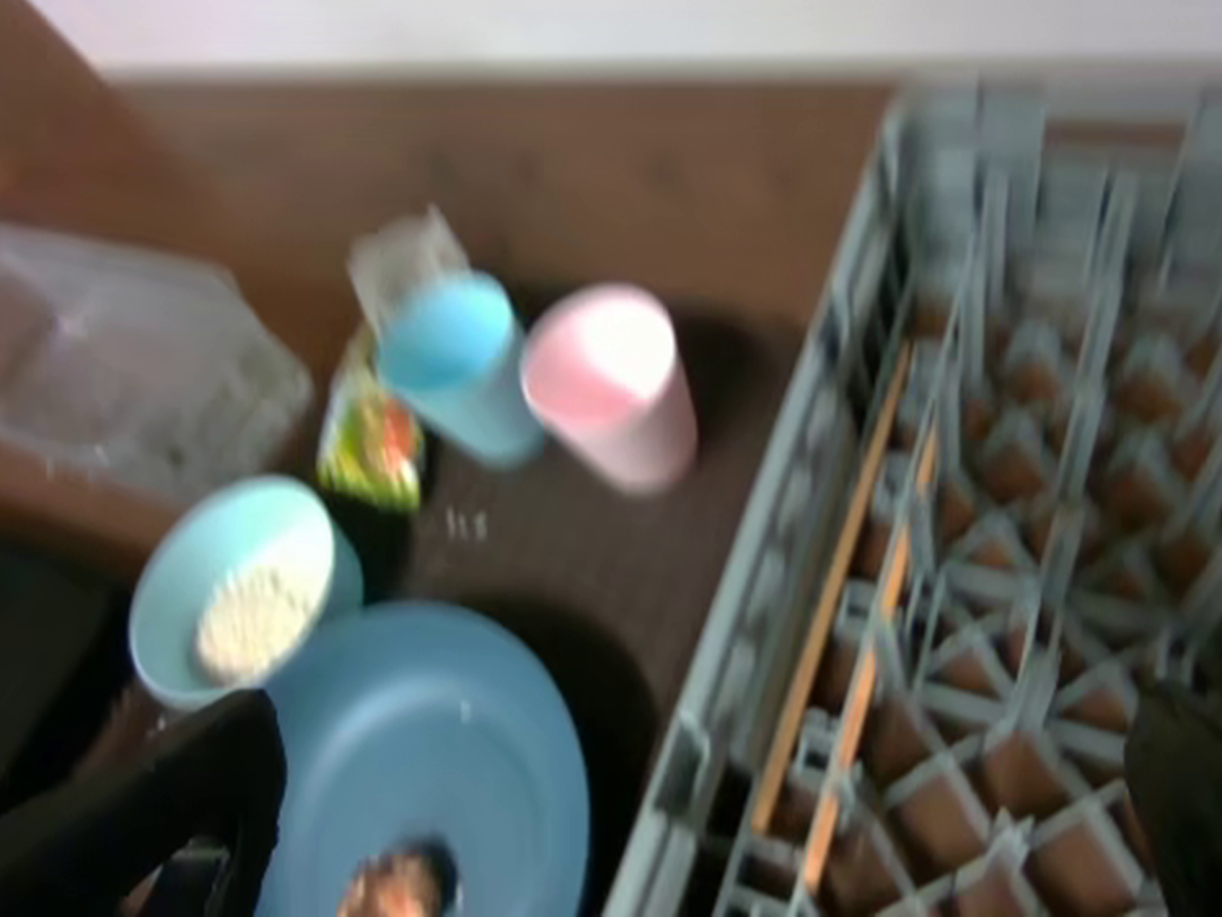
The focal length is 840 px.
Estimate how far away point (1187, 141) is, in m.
0.382
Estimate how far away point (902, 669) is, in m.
0.352
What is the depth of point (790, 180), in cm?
54.3
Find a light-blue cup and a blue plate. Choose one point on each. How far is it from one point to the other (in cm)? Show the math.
Light-blue cup: at (454, 338), depth ≈ 45.4 cm
Blue plate: at (425, 721), depth ≈ 41.3 cm
Difference in the image plane ≈ 19.4 cm
Depth difference = 45.4 - 41.3 = 4.1 cm
Straight-line distance = √(difference in the image plane² + depth difference²) = √(19.4² + 4.1²) = 19.8 cm
